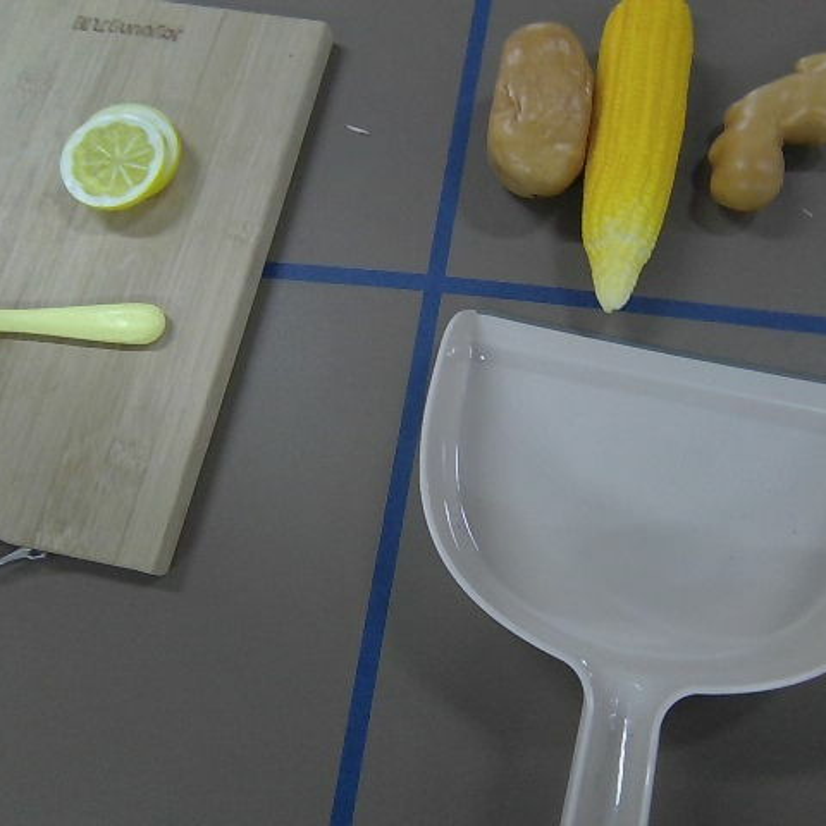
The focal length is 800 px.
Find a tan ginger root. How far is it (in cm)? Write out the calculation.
Position in the image: (801, 107)
Edge pixels: (769, 85), (824, 144)
Span in pixels = √((824 - 769)² + (144 - 85)²) = 81 px
Actual span ≈ 4.3 cm
Distance = focal length · actual span / span in pixels = 800 · 4.3 / 81 = 42.5 cm
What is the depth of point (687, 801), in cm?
35.8
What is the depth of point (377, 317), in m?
0.432
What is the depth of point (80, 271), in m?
0.432
